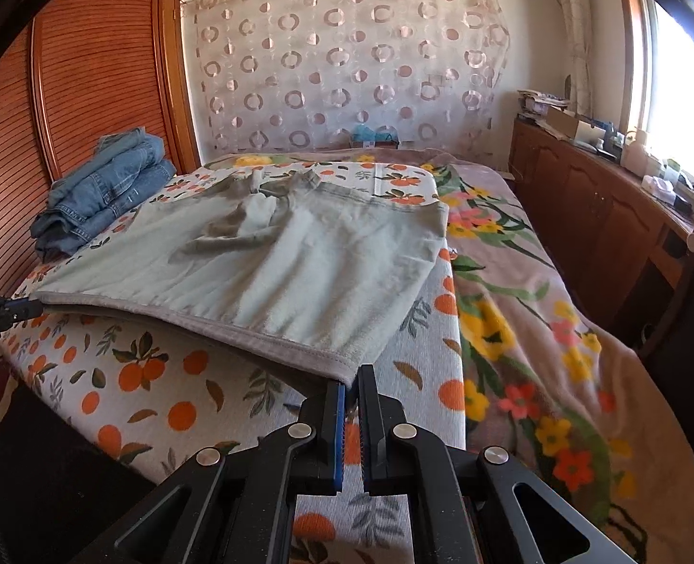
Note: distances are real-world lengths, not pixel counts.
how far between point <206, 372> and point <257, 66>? 228.1 cm
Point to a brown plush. no brown plush visible
